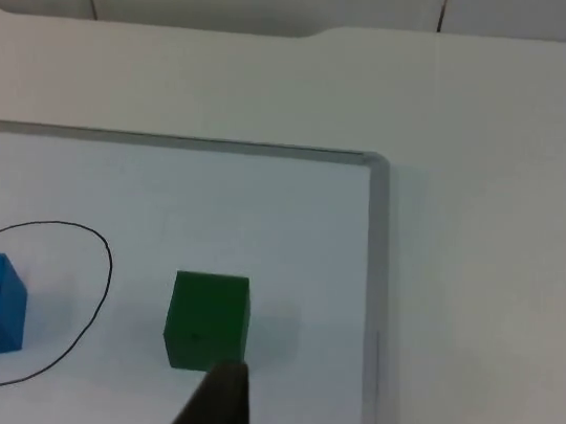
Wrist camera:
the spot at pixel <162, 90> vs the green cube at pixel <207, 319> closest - the green cube at pixel <207, 319>
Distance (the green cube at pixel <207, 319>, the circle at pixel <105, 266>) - 12.7 cm
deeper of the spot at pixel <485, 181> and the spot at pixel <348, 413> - the spot at pixel <485, 181>
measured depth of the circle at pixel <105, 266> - 49.3 cm
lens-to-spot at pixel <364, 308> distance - 47.2 cm
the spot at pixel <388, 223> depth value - 52.6 cm
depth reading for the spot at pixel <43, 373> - 43.6 cm
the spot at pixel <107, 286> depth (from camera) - 48.1 cm
